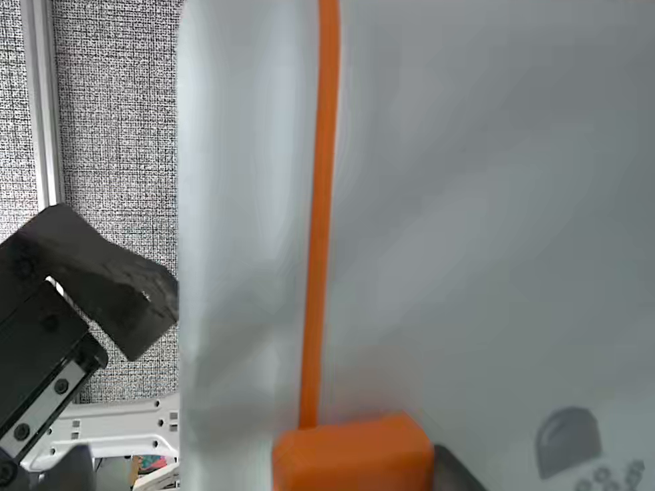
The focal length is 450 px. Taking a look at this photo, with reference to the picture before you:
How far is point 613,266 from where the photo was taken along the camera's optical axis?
0.105 m

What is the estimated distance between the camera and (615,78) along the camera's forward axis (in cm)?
9.3

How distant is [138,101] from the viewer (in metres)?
0.643

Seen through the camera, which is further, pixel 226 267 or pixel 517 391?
pixel 517 391

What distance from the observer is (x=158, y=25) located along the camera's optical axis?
2.040 feet

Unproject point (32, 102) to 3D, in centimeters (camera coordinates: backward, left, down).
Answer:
(-58.0, 42.9, -19.4)

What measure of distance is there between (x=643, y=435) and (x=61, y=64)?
2.391ft

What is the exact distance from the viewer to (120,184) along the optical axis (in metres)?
0.669

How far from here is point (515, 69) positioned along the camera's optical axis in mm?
85

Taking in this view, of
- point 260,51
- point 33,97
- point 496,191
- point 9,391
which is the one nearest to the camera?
point 260,51

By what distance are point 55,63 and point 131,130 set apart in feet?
0.451

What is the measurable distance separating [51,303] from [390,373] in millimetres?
137

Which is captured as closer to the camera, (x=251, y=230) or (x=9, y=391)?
(x=251, y=230)

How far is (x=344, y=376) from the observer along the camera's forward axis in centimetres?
9.0

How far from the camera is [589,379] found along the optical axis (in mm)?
112

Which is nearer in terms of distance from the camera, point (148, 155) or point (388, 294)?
point (388, 294)

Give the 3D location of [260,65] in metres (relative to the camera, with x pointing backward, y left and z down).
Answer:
(-0.071, 0.011, -0.028)

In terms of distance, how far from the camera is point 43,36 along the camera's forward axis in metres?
0.567

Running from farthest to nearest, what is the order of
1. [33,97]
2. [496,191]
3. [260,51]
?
[33,97]
[496,191]
[260,51]

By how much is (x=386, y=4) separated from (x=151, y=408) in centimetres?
46.1

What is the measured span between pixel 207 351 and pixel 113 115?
0.667m

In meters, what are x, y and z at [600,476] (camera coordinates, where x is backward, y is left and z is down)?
(-0.122, -0.063, 0.051)

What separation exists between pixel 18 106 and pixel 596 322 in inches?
29.21
